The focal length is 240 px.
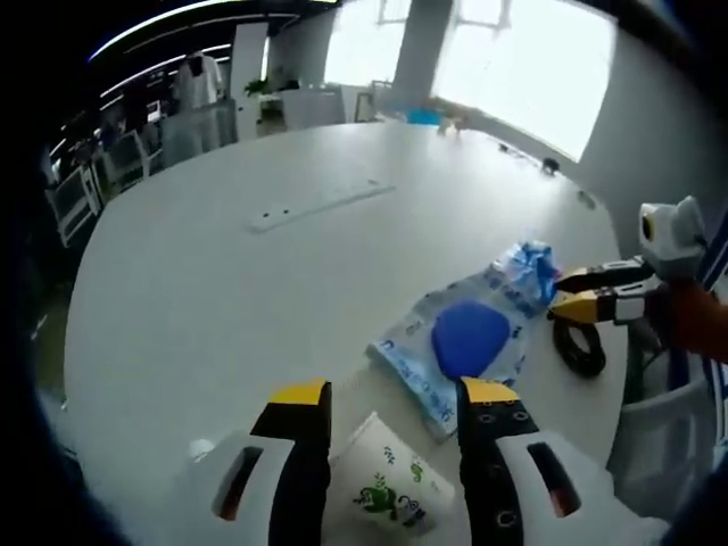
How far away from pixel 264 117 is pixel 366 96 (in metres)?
2.44

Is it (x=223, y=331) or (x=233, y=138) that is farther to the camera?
(x=233, y=138)

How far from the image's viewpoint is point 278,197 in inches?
15.18

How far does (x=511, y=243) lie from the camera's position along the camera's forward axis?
40.6cm

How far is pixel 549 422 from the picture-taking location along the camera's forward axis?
18.6 cm

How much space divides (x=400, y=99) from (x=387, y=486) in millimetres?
2096

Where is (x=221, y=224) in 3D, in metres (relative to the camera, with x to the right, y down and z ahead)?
(-0.269, -0.092, 0.315)

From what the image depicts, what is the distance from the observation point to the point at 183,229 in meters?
0.29

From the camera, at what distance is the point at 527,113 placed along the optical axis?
1.55 metres

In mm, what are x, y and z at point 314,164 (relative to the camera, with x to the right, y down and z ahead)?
(-174, -277, 507)

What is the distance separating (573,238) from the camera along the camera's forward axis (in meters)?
0.51

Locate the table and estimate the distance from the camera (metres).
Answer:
(228, 307), 0.224 metres

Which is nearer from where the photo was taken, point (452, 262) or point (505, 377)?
point (505, 377)

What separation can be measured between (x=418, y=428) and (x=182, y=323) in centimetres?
26.8

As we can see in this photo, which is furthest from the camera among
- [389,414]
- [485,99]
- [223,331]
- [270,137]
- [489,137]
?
[485,99]

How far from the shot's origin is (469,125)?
201.2cm

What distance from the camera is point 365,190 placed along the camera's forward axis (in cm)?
44.3

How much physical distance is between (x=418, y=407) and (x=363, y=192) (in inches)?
14.83
